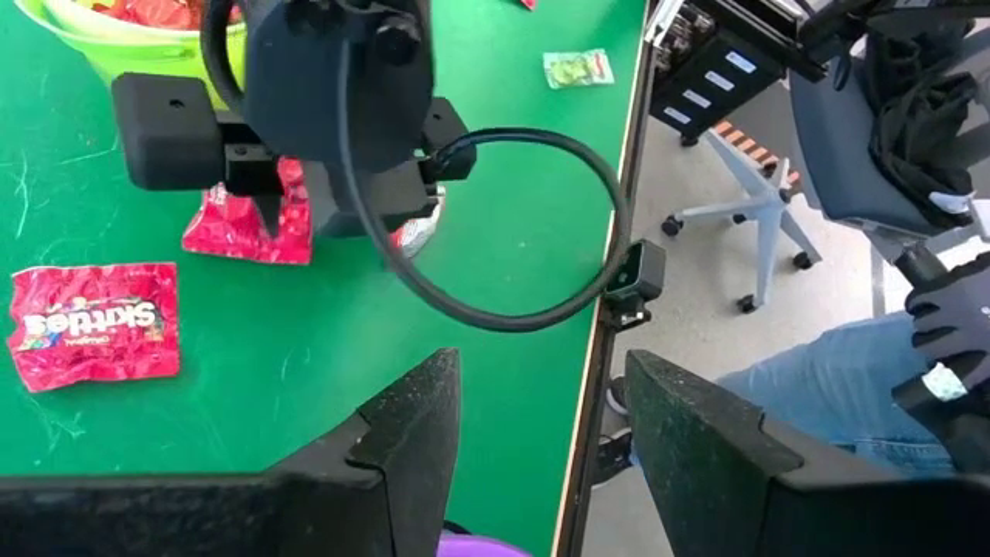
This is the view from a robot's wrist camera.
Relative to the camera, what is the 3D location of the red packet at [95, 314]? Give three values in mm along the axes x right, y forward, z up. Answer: [-236, 289, -18]
